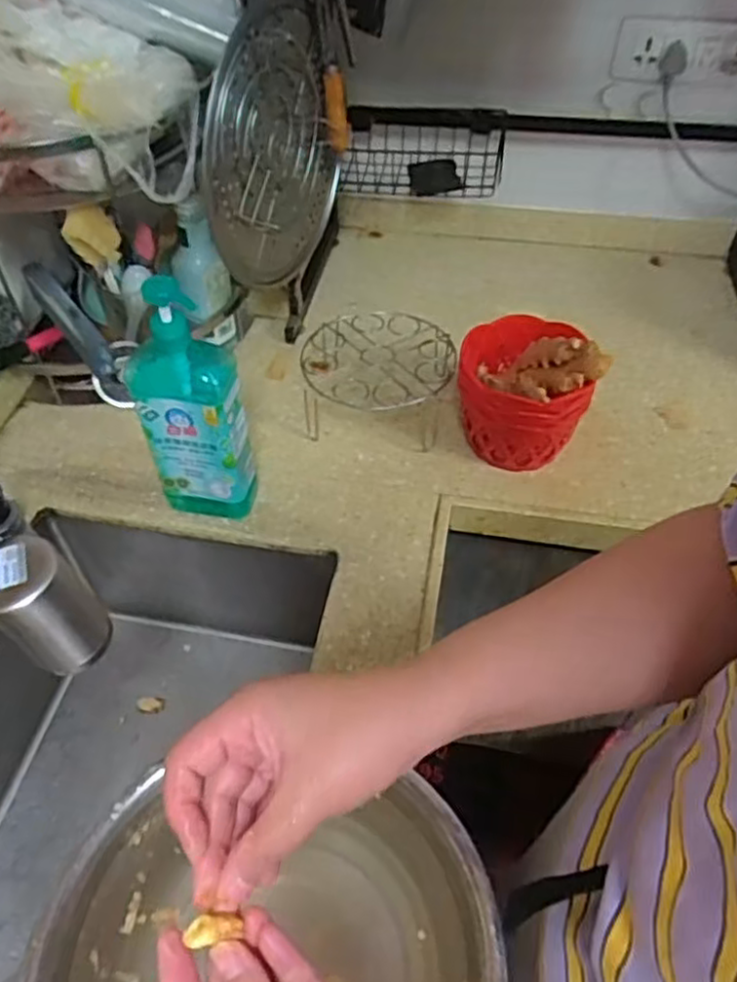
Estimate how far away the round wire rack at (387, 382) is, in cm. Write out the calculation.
Edges: (308, 335), (443, 391)
Actual size ≈ 18.2 cm
Apparent size = √((443 - 308)² + (391 - 335)²) = 146 px
Focal length ≈ 710 px
Depth = focal length · actual size / apparent size = 710 · 18.2 / 146 = 88.5 cm
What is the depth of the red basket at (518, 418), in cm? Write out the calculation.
Edges: (525, 314), (525, 471)
Actual size ≈ 18.1 cm
Apparent size = 471 - 314 = 157 px
Depth = focal length · actual size / apparent size = 710 · 18.1 / 157 = 81.9 cm
